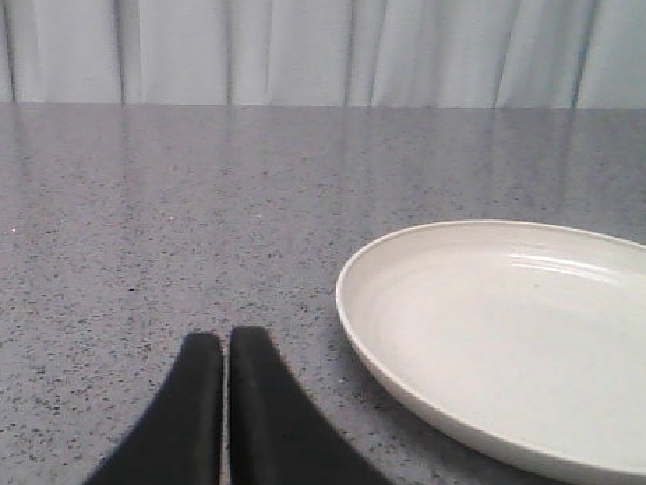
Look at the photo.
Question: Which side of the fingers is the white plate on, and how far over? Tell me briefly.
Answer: 148 mm to the right to line up with the white plate.

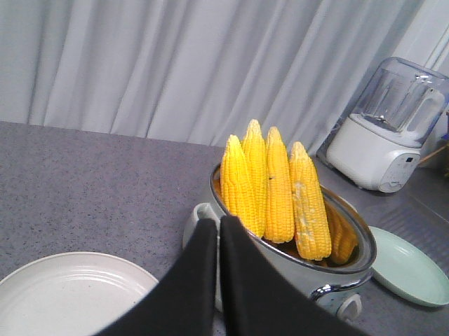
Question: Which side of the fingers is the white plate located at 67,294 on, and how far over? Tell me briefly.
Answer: 159 mm to the left to line up with the white plate located at 67,294.

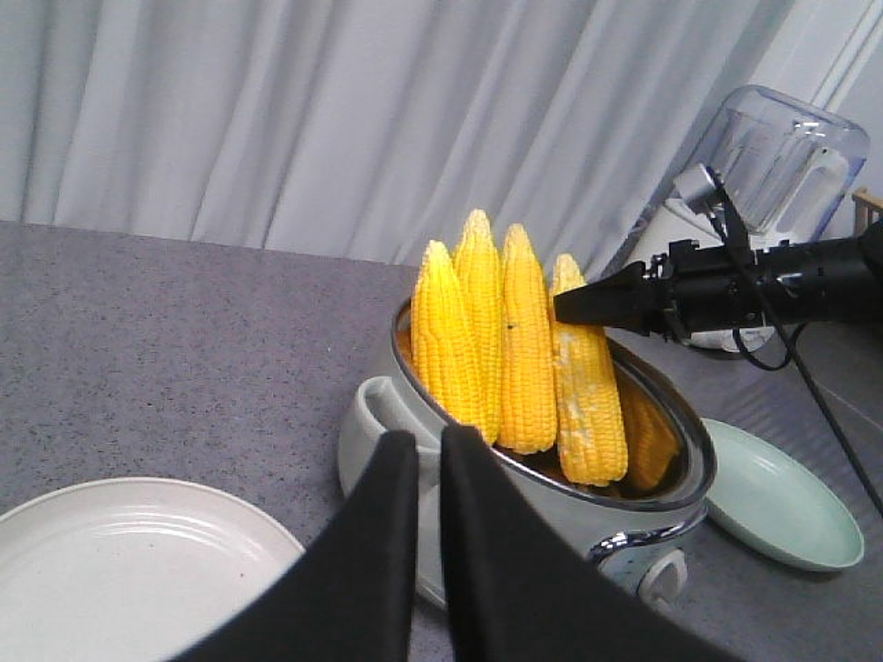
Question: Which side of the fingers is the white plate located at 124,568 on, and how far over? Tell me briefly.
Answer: 161 mm to the left to line up with the white plate located at 124,568.

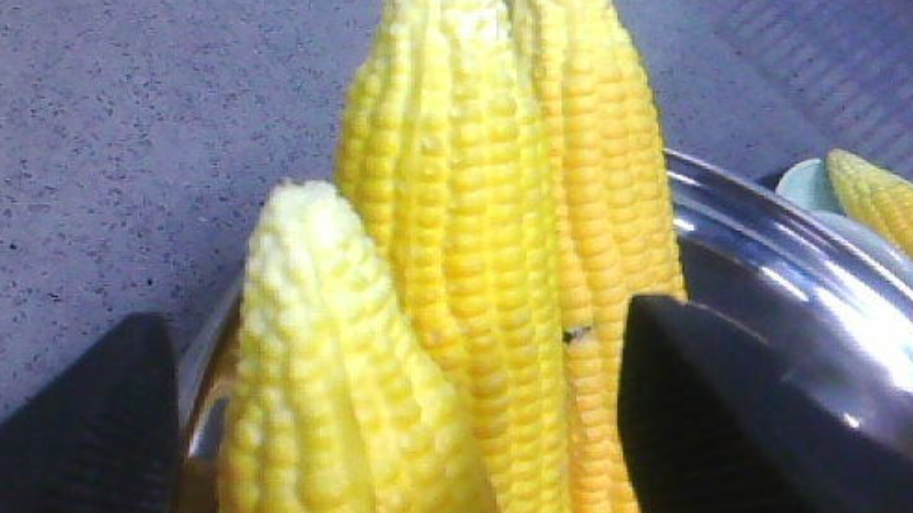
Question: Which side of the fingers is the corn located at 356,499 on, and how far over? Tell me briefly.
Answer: 5 mm to the left to line up with the corn located at 356,499.

